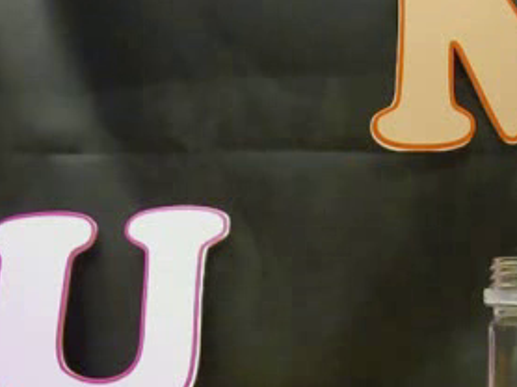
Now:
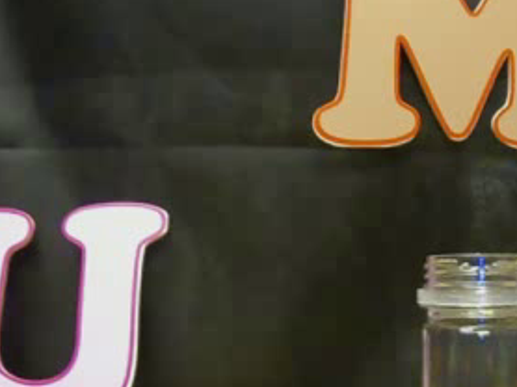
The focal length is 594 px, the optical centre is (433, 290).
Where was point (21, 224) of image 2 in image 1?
[84, 227]
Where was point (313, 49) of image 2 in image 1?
[368, 54]
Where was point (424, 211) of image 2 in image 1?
[481, 213]
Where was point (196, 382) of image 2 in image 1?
[257, 380]
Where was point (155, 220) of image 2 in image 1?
[216, 223]
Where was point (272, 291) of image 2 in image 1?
[333, 291]
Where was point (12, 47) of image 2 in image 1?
[68, 55]
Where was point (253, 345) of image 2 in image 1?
[314, 344]
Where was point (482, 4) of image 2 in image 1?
out of view
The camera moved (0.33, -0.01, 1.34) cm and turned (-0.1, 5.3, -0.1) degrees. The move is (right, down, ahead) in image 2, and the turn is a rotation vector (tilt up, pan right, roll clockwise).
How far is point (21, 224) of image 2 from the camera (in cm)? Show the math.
Match in image 1: (84, 227)
Lens distortion: too large to triangulate
Estimated depth: about 55.6 cm
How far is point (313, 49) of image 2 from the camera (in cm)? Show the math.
Match in image 1: (368, 54)
Lens distortion: too large to triangulate
Estimated depth: about 62.1 cm
